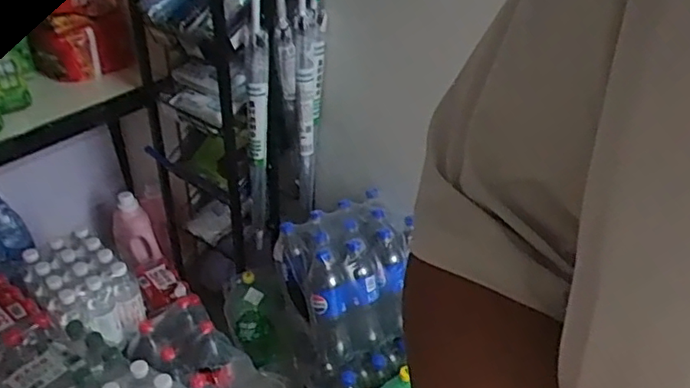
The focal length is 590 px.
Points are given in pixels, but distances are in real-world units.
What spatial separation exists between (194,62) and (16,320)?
2.183ft

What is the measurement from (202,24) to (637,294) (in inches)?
48.26

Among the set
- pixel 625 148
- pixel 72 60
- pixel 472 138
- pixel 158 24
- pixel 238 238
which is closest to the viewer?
pixel 625 148

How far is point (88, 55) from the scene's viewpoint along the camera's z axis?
143.9 cm

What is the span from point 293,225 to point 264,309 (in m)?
0.279

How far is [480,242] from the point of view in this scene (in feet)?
1.039

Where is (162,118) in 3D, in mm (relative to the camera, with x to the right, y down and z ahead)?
(-448, -186, 1450)

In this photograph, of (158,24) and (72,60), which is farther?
(72,60)

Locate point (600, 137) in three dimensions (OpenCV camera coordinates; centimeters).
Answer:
(9.9, -2.2, 22.9)

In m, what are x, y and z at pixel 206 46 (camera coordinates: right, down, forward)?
(-0.300, -0.320, 1.276)

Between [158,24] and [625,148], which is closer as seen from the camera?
[625,148]

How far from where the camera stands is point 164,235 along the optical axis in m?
1.735

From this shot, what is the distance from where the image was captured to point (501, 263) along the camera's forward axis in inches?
12.27

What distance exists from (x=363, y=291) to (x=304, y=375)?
0.318 metres

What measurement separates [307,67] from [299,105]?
0.304 feet

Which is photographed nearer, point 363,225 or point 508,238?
point 508,238

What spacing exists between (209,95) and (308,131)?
0.818 ft

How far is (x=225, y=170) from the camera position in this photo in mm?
1519

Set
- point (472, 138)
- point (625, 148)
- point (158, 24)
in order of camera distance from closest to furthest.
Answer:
point (625, 148) → point (472, 138) → point (158, 24)

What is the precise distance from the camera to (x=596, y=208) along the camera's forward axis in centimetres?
22.7

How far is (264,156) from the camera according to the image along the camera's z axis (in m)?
1.440

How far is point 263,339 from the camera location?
159.0cm

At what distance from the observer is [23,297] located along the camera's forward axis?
1.268 metres
